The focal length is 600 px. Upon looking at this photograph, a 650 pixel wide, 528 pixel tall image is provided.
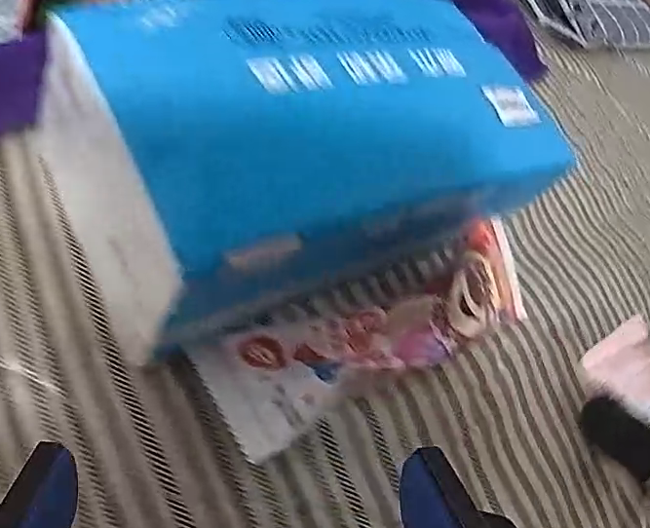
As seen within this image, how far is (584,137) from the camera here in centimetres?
32.6

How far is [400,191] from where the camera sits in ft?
0.487

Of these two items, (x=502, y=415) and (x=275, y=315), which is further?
(x=502, y=415)

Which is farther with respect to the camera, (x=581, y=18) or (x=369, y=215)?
(x=581, y=18)

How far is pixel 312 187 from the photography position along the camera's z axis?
13.5 cm

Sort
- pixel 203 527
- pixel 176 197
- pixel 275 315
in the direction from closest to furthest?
pixel 176 197 → pixel 203 527 → pixel 275 315

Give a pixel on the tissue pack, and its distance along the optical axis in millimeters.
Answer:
(295,134), 139 millimeters

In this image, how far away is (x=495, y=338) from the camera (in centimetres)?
21.4

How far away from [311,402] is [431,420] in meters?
0.052

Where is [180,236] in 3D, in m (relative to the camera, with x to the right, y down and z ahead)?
(-0.028, -0.006, 0.116)

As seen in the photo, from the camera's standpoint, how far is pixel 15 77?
153 millimetres

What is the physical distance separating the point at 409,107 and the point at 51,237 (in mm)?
110

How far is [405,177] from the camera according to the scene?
15.1 cm

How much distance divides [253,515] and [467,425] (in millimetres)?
80

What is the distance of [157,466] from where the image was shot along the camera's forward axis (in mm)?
144

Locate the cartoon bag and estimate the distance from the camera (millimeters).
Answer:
[353, 348], 172 millimeters

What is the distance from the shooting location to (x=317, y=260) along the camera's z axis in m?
0.148

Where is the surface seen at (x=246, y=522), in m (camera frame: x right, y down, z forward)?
(-0.019, 0.068, 0.146)

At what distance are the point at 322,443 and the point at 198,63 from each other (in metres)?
0.108
